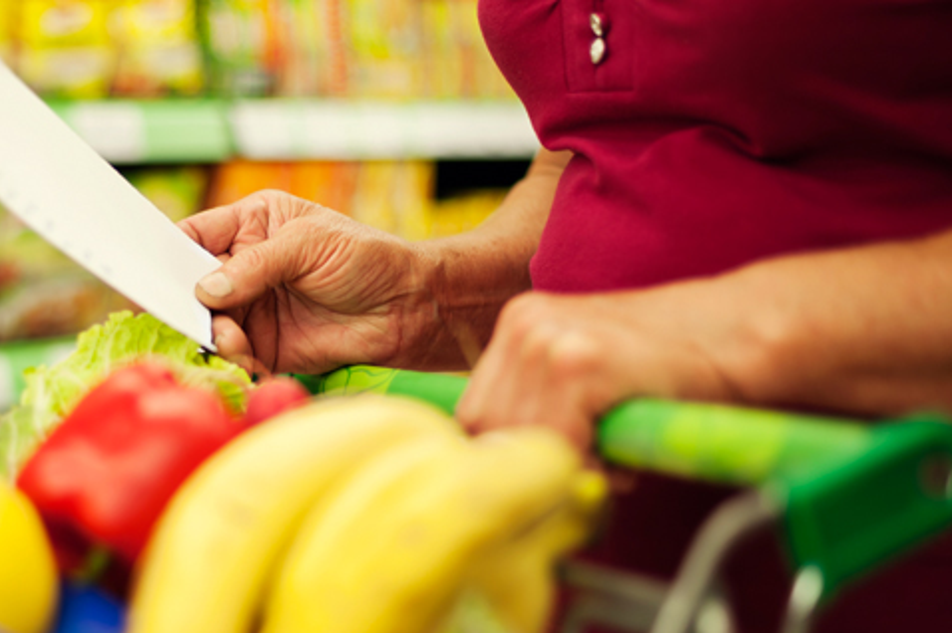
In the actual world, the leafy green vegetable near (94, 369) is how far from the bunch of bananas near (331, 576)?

12.3 inches

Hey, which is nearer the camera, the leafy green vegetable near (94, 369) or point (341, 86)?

the leafy green vegetable near (94, 369)

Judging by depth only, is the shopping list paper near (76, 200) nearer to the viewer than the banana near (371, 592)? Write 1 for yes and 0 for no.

0

